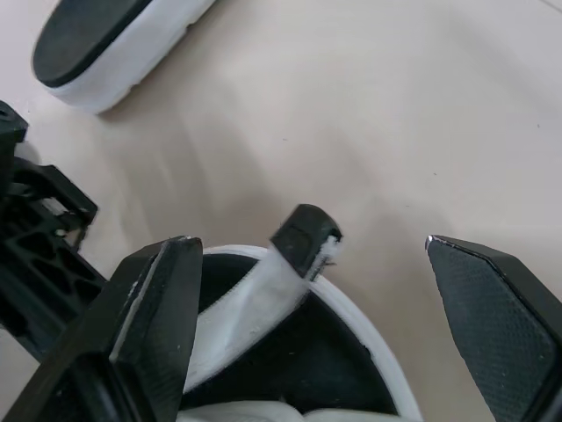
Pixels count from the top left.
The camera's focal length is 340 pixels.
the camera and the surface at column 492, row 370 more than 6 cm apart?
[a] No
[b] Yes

b

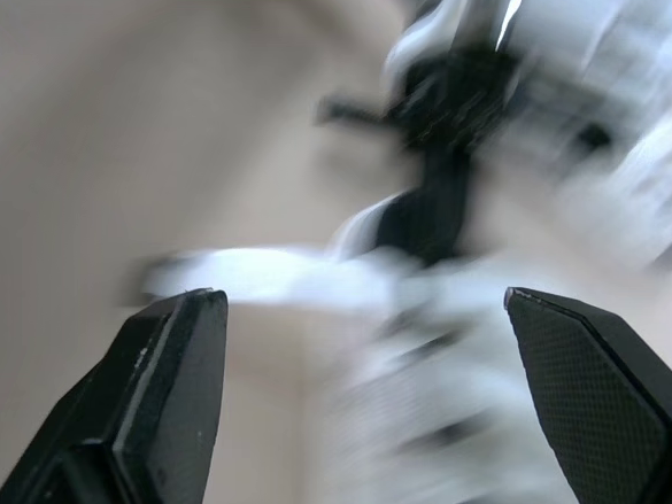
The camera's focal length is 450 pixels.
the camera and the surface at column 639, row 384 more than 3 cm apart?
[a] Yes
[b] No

a

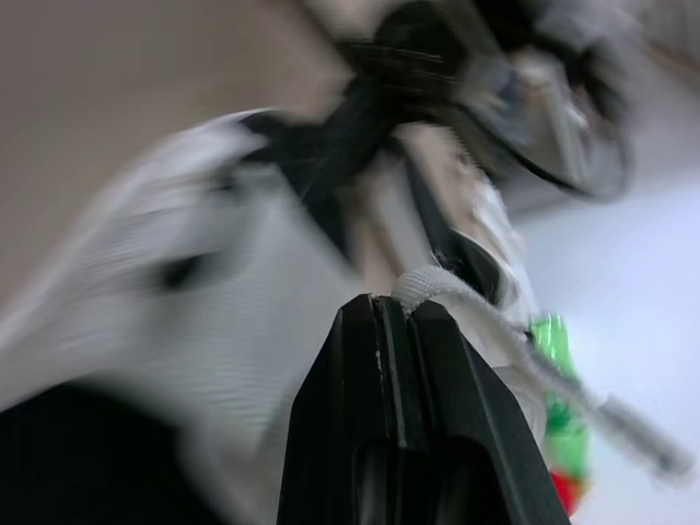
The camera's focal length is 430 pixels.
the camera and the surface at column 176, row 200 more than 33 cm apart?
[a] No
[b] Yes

a

